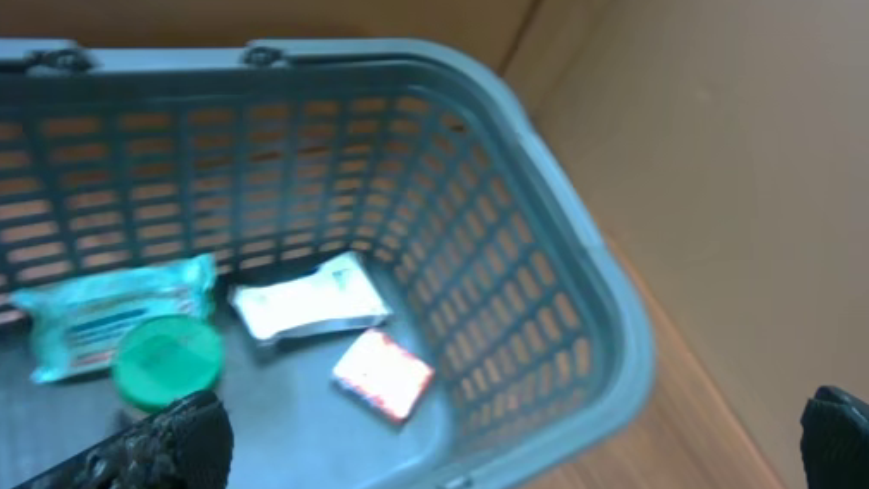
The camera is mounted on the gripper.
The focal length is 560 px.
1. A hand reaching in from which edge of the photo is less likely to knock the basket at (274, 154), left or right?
Right
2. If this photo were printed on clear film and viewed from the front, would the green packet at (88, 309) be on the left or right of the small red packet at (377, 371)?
Left
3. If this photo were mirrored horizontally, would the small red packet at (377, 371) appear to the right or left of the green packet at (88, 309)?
Left
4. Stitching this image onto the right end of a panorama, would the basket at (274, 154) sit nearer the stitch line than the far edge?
Yes
